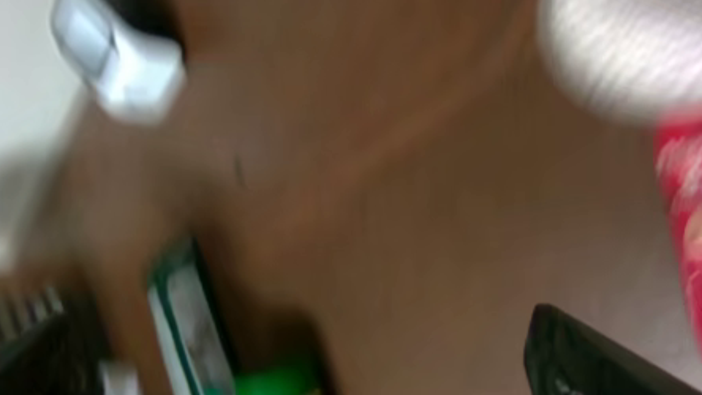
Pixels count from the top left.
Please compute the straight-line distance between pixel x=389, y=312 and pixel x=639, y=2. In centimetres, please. 24.9 cm
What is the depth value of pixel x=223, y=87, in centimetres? 45.7 cm
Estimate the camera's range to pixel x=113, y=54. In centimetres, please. 45.5 cm
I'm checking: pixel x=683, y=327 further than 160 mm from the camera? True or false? true
